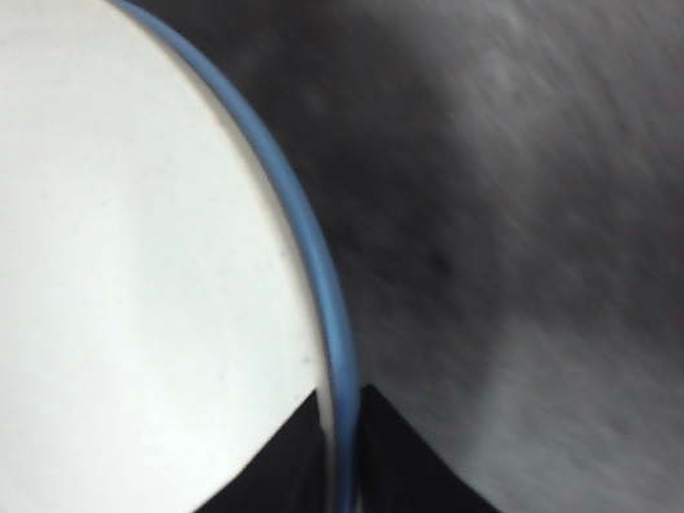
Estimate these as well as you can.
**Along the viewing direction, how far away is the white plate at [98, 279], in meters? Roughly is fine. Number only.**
0.17

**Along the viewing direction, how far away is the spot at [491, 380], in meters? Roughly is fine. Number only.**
0.15

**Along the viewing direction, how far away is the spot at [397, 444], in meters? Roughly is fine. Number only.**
0.09

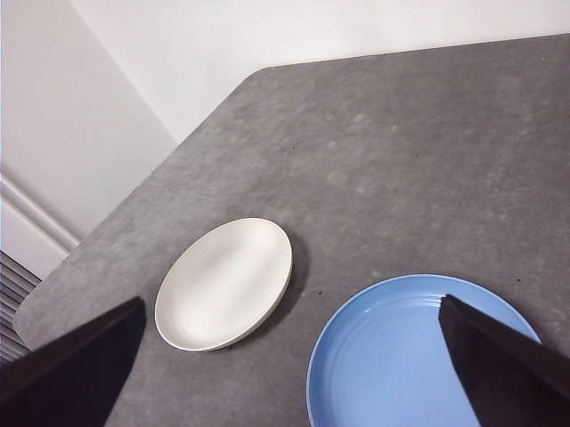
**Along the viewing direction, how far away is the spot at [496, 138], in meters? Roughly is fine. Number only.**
0.52

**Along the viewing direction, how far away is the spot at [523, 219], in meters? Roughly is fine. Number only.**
0.42

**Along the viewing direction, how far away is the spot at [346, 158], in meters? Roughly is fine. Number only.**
0.62

